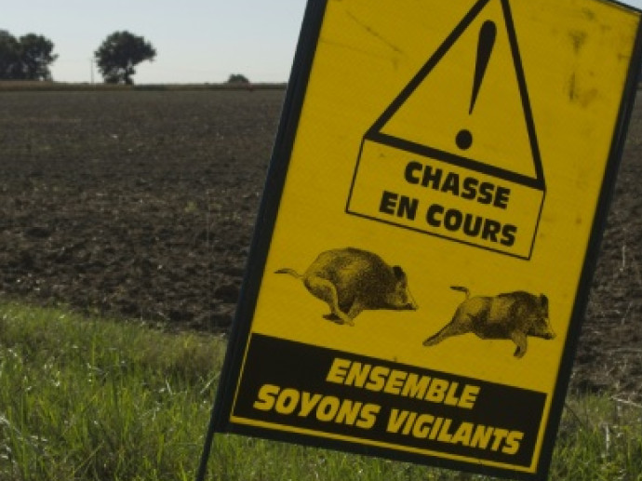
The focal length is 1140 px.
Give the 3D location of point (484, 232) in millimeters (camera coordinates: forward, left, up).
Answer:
(3486, -498, 26)

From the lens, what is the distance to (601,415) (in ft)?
17.6

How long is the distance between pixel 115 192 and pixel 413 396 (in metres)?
14.8

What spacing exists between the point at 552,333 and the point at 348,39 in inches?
46.5

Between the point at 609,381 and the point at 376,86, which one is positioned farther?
the point at 609,381

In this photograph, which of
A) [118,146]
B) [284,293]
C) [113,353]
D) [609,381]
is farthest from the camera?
[118,146]

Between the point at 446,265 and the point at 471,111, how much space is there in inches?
18.4

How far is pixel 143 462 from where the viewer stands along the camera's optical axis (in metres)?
3.89

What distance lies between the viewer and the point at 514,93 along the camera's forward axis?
11.3ft

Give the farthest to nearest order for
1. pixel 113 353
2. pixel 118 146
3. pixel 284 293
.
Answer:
1. pixel 118 146
2. pixel 113 353
3. pixel 284 293

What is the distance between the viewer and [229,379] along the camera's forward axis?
317 cm

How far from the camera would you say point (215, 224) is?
14.2 metres

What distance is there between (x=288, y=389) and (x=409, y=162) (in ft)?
2.44

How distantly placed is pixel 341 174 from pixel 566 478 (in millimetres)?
1597

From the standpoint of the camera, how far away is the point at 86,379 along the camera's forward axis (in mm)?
5342

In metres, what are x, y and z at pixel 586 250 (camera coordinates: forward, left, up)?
(3.69, -0.86, -0.03)

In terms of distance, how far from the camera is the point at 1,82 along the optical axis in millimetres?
74576

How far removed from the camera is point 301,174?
10.5 feet

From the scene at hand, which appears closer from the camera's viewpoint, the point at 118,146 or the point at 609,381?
the point at 609,381

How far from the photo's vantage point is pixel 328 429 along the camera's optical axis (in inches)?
132

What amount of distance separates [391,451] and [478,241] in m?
0.69

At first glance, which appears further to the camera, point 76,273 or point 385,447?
point 76,273

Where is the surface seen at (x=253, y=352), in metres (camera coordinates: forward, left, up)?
(3.22, 0.19, -0.31)
